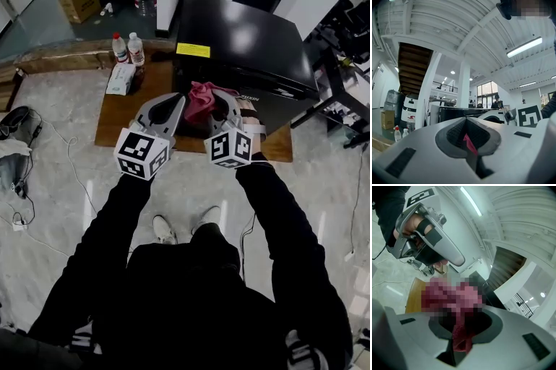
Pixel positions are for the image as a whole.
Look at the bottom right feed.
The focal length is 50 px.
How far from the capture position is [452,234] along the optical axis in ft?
7.45

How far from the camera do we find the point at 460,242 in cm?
264.0

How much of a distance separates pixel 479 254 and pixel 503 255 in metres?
1.79

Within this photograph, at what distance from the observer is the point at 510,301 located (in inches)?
175.53

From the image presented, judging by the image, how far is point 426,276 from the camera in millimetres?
1495

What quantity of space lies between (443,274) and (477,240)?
2.63m

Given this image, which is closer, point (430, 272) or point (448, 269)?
point (430, 272)

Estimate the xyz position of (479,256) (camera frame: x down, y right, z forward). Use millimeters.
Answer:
(-1494, 1044, 3491)

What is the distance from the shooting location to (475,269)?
404.6cm

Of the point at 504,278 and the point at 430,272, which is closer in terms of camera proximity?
the point at 430,272

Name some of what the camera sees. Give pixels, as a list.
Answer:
- cloth (459, 338)

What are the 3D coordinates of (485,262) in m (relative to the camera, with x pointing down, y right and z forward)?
(-1.173, 1.613, 3.918)

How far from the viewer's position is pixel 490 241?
1971 mm

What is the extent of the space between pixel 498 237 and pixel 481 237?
1128mm

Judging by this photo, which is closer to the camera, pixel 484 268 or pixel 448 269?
pixel 448 269

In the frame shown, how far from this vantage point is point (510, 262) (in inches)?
64.14

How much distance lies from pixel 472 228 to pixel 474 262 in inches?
84.20

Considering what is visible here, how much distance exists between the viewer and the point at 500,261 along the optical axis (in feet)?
6.90
